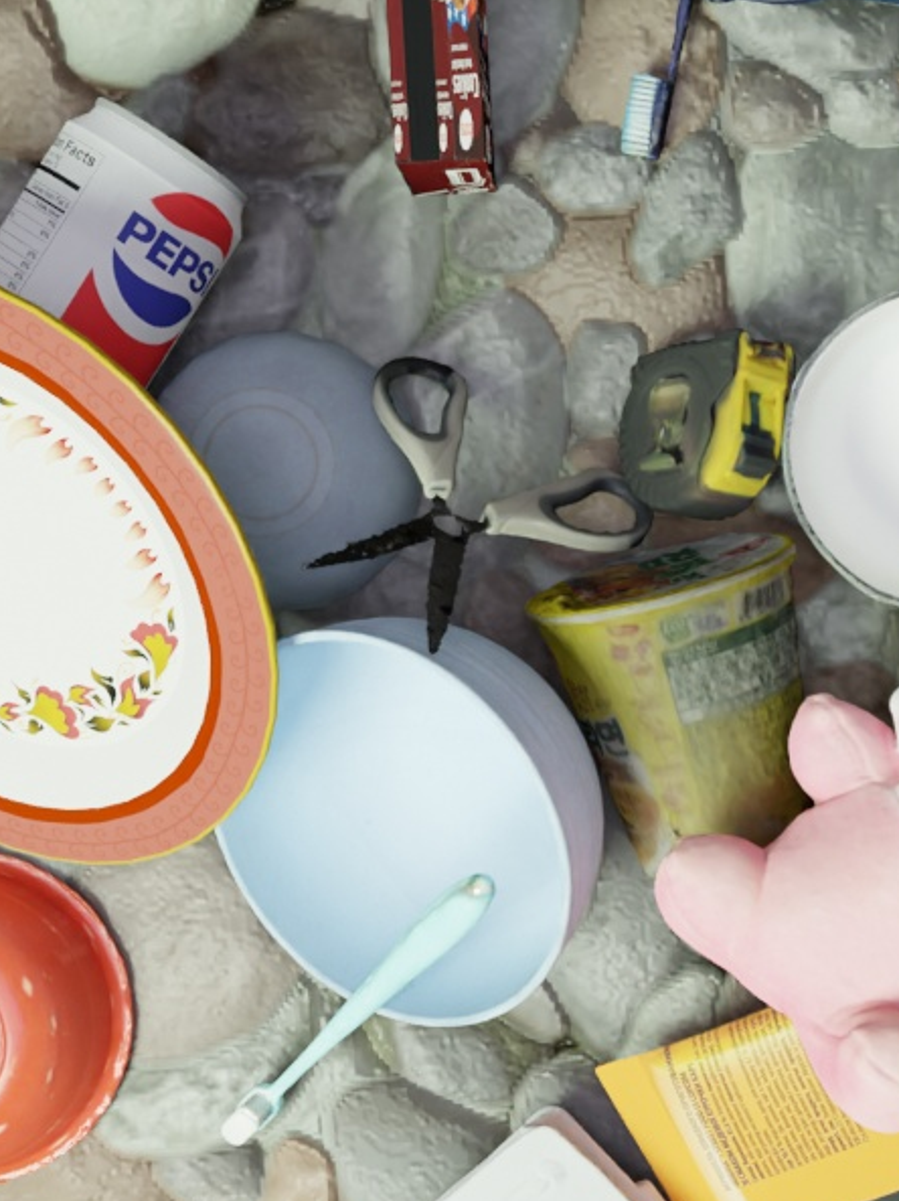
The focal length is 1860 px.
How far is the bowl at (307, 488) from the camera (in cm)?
68.5
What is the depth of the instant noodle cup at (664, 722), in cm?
67.1
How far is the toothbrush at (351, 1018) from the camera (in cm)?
65.8
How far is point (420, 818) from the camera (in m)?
0.63
